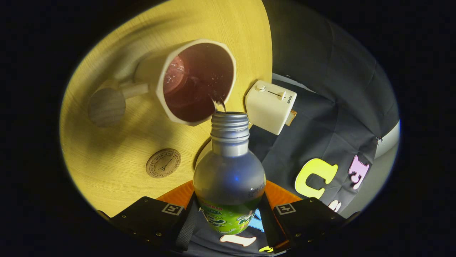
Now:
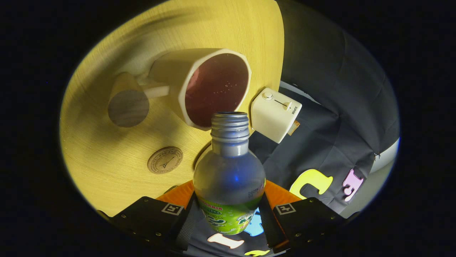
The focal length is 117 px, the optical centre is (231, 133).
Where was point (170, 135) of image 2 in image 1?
[166, 137]
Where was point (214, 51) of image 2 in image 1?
[190, 42]
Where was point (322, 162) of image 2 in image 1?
[325, 150]
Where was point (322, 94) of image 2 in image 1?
[316, 82]
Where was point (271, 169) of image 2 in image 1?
[273, 162]
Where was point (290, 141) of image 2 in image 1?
[289, 132]
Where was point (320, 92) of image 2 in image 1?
[314, 81]
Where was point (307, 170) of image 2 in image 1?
[310, 160]
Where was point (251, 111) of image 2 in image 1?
[246, 105]
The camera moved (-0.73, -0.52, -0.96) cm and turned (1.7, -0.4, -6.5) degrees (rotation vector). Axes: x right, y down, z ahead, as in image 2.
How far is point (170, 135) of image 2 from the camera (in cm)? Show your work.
In image 1: (166, 137)
Lens distortion: too large to triangulate
Estimated depth ≈ 22.9 cm
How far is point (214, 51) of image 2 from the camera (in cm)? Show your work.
In image 1: (190, 42)
Lens distortion: too large to triangulate
Estimated depth ≈ 7.6 cm
